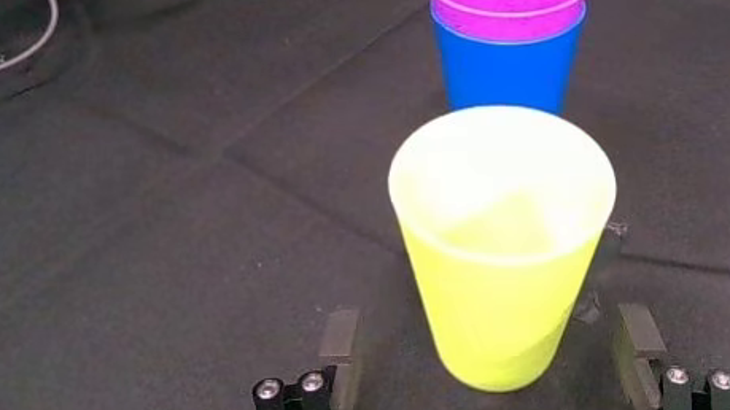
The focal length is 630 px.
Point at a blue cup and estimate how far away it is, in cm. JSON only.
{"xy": [525, 73], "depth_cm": 24.3}
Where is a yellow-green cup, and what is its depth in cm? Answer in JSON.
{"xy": [500, 189], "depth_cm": 21.5}
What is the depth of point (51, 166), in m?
0.308
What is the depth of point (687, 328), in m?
0.231
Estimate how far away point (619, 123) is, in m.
0.325
